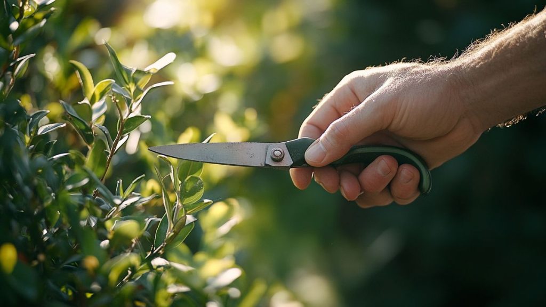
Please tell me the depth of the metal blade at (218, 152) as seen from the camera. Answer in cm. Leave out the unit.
48.8
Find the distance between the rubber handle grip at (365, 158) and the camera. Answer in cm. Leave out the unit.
55.1
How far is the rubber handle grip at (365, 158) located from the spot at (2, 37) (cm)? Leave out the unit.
27.2
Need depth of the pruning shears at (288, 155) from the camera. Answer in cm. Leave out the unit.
52.7
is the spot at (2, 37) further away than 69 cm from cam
no
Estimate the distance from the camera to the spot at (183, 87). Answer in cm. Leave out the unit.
61.9
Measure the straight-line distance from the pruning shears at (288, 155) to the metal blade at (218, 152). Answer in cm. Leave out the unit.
6.1
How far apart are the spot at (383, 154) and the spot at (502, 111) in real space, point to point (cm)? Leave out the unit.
9.7
